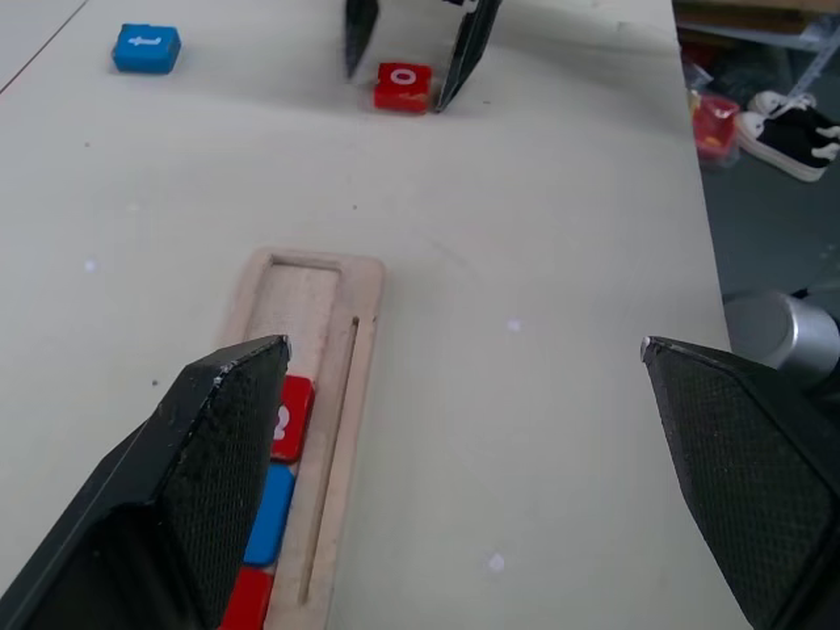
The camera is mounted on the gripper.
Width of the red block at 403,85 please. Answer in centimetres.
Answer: 3 centimetres
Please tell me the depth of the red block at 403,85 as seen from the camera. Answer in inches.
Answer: 11 inches
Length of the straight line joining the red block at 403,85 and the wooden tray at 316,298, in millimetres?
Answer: 141 millimetres
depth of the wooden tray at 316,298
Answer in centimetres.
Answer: 22 centimetres
